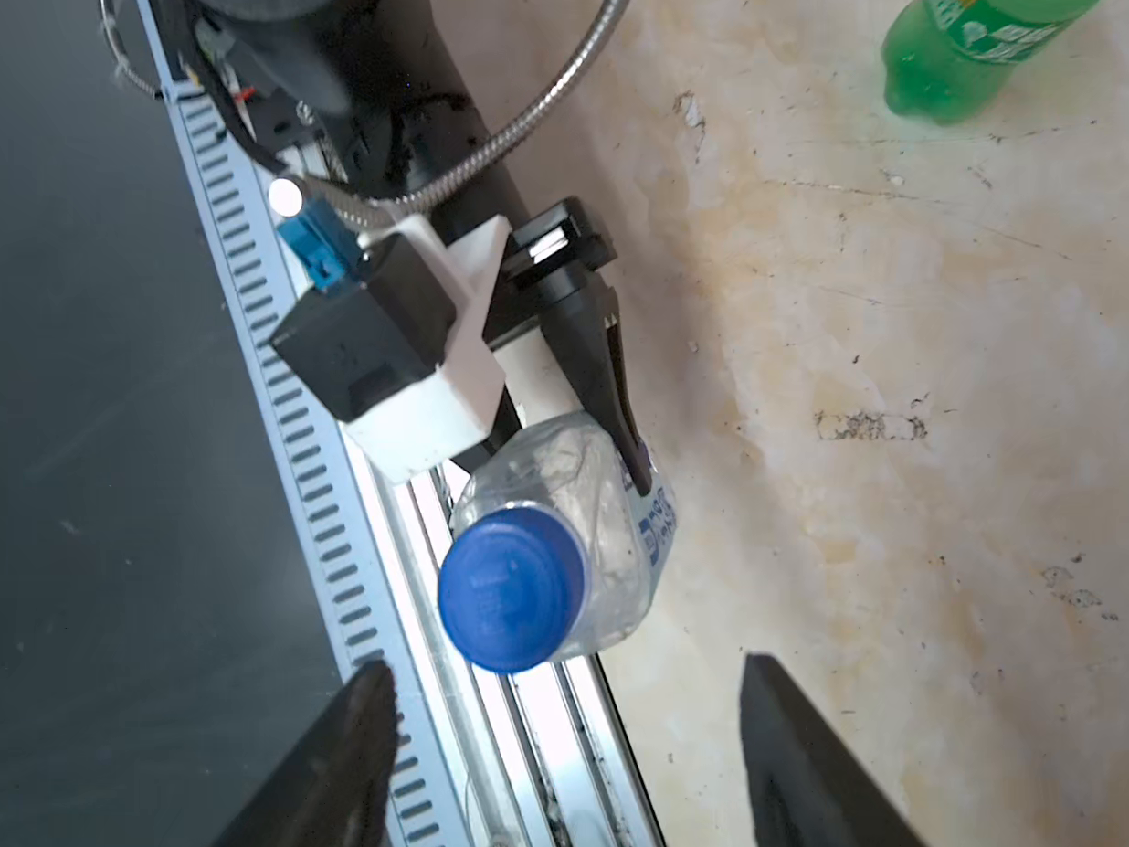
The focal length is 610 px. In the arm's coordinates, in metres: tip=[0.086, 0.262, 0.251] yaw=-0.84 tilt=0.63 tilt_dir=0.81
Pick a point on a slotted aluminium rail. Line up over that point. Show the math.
Slotted aluminium rail: pixel (296, 424)
Spot straight below the gripper: (584, 629)
Gap right in the picture ≈ -0.174 m
Gap up in the picture ≈ 0.054 m
Picture right, in the arm's axes = (cos(yaw), sin(yaw)) = (cos(-0.84), sin(-0.84)) = (0.667, -0.745)
Picture up, in the arm's axes = (-sin(yaw), cos(yaw)) = (0.745, 0.667)
Move = gap right × picture right + gap up × picture up = -0.174 × (0.667, -0.745) + 0.054 × (0.745, 0.667) = (-0.076, 0.166) m
New position = tip + move = (0.086, 0.262) + (-0.076, 0.166) = (0.010, 0.428) m
Distance to move = √((-0.076)² + 0.166²) = 0.183 m
Already lined up (within 0.02 m)? 0.183 ≥ 0.02, so no
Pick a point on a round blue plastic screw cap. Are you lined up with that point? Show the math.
Round blue plastic screw cap: pixel (511, 588)
Spot straight below the gripper: (584, 629)
Gap right in the picture ≈ -0.016 m
Gap up in the picture ≈ 0.009 m
Picture right, in the arm's axes = (cos(yaw), sin(yaw)) = (cos(-0.84), sin(-0.84)) = (0.667, -0.745)
Picture up, in the arm's axes = (-sin(yaw), cos(yaw)) = (0.745, 0.667)
Move = gap right × picture right + gap up × picture up = -0.016 × (0.667, -0.745) + 0.009 × (0.745, 0.667) = (-0.004, 0.018) m
New position = tip + move = (0.086, 0.262) + (-0.004, 0.018) = (0.082, 0.280) m
Distance to move = √((-0.004)² + 0.018²) = 0.018 m
Lined up (within 0.02 m)? 0.018 < 0.02, so yes
